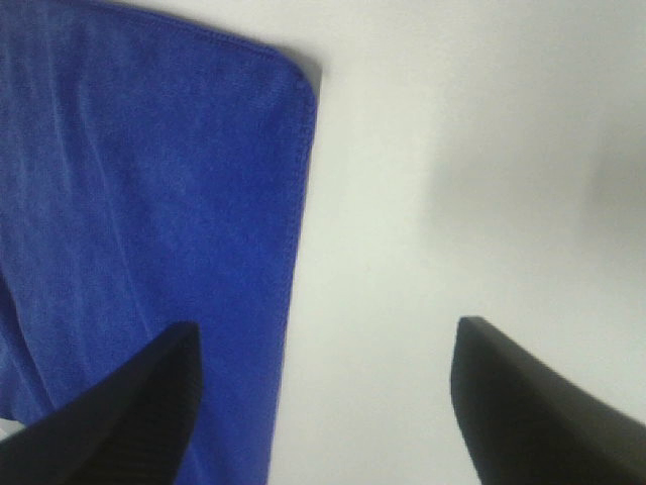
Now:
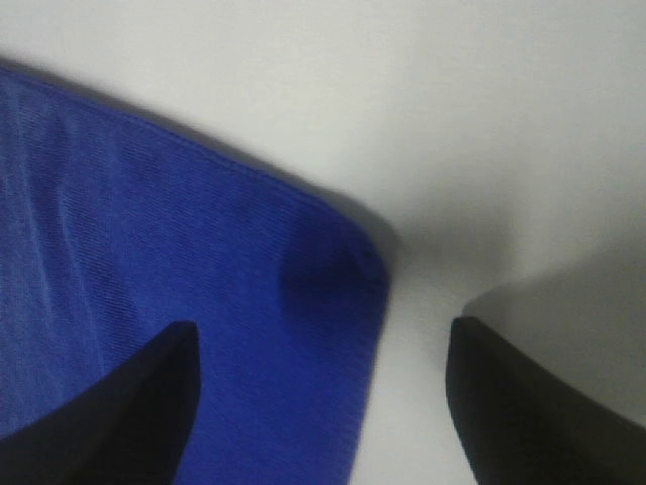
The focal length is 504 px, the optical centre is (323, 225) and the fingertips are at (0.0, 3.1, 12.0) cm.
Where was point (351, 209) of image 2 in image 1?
[292, 55]
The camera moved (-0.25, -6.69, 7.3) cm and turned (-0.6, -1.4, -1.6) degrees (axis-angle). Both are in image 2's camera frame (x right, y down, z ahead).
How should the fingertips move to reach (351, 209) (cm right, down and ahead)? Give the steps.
Match in image 1: (292, 55)
Lens distortion: small
With the camera's turn undone = (292, 55) rotated by (0.6, 1.4, 1.6) degrees = (309, 49)
Parallax in y = 49 - 209 = -160 px
Pixels from centre = 49 - 225 = -176 px
Depth = (focal length × move down - pixels from centre × move ahead) / parallax = (504 × (-6.69) - (-176) × 7.3) / (-160) = (-3371.76 - (-1284.8)) / (-160) = -2086.96 / (-160) = 13.0 cm
Right of the camera = (x - centre x) × depth / focal length = (351 - 323) × 13.0 / 504 = 0.7 cm
Down from the camera = (y - centre y) × depth / focal length = (209 - 225) × 13.0 / 504 = -0.4 cm
Offset = (right, down, depth) - fingertips = (0.7, -0.4, 13.0) - (0.0, 3.1, 12.0) = (0.7, -3.5, 1.0) cm
Between the fingers? no
